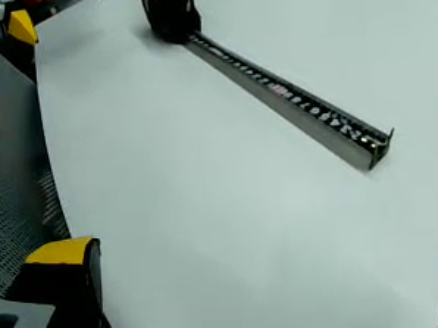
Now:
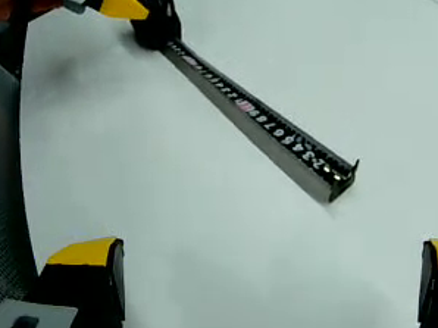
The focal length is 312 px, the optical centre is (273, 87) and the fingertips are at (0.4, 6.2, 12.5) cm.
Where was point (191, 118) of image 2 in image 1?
[226, 103]
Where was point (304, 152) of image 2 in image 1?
[342, 126]
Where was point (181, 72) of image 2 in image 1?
[207, 63]
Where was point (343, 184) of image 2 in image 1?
[381, 151]
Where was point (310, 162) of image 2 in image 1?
[349, 134]
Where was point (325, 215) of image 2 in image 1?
[365, 182]
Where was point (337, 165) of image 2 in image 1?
[374, 135]
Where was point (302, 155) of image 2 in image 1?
[340, 129]
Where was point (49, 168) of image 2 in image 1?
[83, 161]
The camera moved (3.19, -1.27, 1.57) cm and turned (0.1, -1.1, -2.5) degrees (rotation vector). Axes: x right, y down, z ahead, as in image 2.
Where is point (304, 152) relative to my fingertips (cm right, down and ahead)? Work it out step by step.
In image 1: (342, 126)
Lens distortion: small
Corrected for the turn = (342, 126) rotated by (-0.1, 1.1, 2.5) degrees = (347, 130)
Parallax in x = 347 - 304 = 43 px
Pixels from centre = 347 - 273 = 74 px
Depth = (focal length × move right - pixels from centre × move ahead) / parallax = (312 × 3.19 - 74 × 1.57) / 43 = (995.28 - 116.18) / 43 = 879.1 / 43 = 20.4 cm
Right of the camera = (x - centre x) × depth / focal length = (304 - 273) × 20.4 / 312 = 2.0 cm
Down from the camera = (y - centre y) × depth / focal length = (152 - 87) × 20.4 / 312 = 4.2 cm
Offset = (right, down, depth) - fingertips = (2.0, 4.2, 20.4) - (0.4, 6.2, 12.5) = (1.6, -2.0, 7.9) cm
Between the fingers? no
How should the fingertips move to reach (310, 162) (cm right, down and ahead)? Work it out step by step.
In image 1: (349, 134)
Lens distortion: small
Corrected for the turn = (349, 134) rotated by (-0.1, 1.1, 2.5) degrees = (353, 138)
Parallax in x = 353 - 310 = 43 px
Pixels from centre = 353 - 273 = 80 px
Depth = (focal length × move right - pixels from centre × move ahead) / parallax = (312 × 3.19 - 80 × 1.57) / 43 = (995.28 - 125.6) / 43 = 869.68 / 43 = 20.2 cm
Right of the camera ≈ 2.5 cm
Down from the camera ≈ 5.0 cm
Offset = (right, down, depth) - fingertips = (2.5, 5.0, 20.2) - (0.4, 6.2, 12.5) = (2.1, -1.2, 7.7) cm
Between the fingers? no
